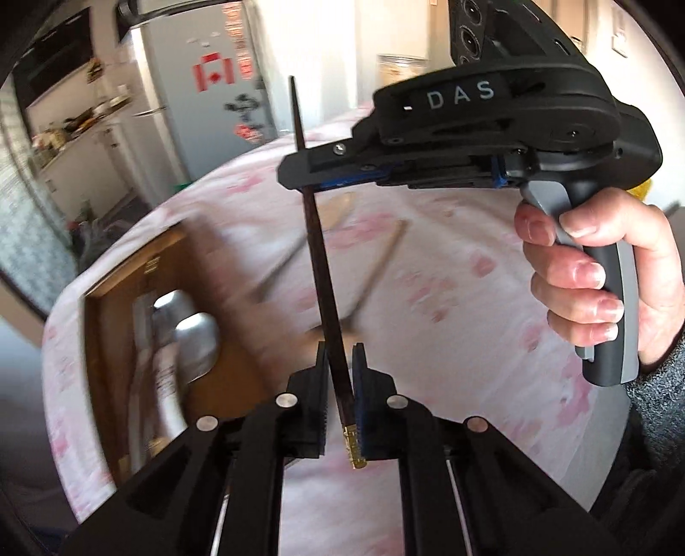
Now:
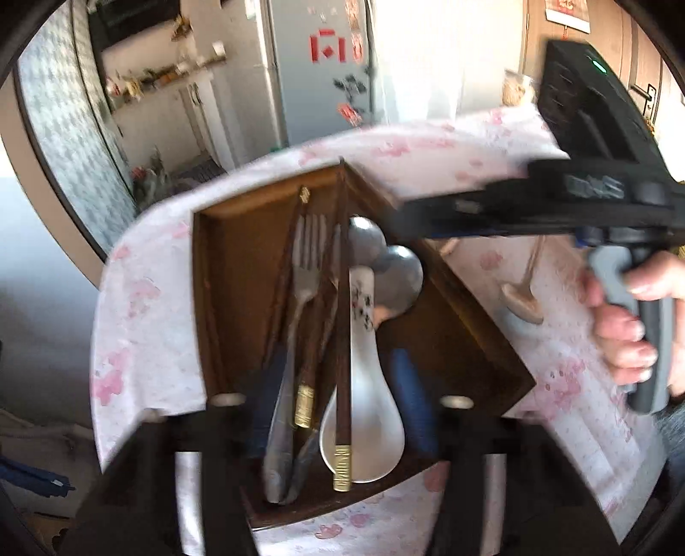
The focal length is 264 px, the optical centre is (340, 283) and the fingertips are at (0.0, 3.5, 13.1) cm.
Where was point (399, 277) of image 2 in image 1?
[196, 344]
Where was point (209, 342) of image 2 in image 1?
[98, 409]
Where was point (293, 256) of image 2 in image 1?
[135, 335]
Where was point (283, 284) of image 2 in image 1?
[131, 360]
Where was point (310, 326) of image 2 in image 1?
[146, 391]
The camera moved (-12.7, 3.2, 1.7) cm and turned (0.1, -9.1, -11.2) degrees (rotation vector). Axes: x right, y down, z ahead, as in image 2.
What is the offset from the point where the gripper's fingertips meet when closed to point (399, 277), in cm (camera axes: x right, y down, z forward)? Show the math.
In image 1: (196, 344)
Lens distortion: too large to triangulate
Estimated depth ~ 17.2 cm
Right of the camera = (x - centre x) * depth / focal length = (399 - 340) * 17.2 / 264 = 3.8 cm
Down from the camera = (y - centre y) * depth / focal length = (277 - 283) * 17.2 / 264 = -0.4 cm
Offset = (right, down, depth) - fingertips = (3.8, -0.4, 17.2) - (0.0, 3.5, 13.1) = (3.8, -3.9, 4.1) cm
Would closing now pinch that exact spot? no
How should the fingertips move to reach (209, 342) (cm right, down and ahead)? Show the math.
In image 1: (98, 409)
Lens distortion: too large to triangulate
Estimated depth ~ 15.7 cm
Right of the camera ~ -8.7 cm
Down from the camera ~ 4.0 cm
Offset = (right, down, depth) - fingertips = (-8.7, 4.0, 15.7) - (0.0, 3.5, 13.1) = (-8.7, 0.5, 2.6) cm
Would closing now pinch that exact spot? no
